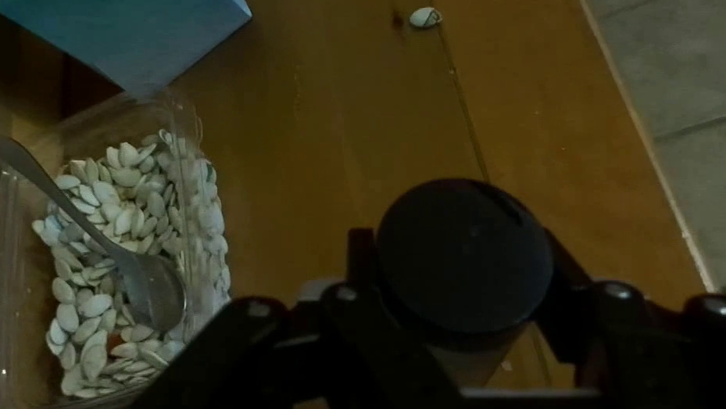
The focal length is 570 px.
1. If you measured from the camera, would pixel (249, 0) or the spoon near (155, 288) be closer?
the spoon near (155, 288)
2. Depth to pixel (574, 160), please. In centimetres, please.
30.8 centimetres
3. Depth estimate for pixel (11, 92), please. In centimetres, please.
41.1 centimetres
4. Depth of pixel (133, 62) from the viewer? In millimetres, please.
395 millimetres
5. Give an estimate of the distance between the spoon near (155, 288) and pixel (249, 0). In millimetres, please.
228 millimetres
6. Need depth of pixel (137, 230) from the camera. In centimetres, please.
35.6 centimetres
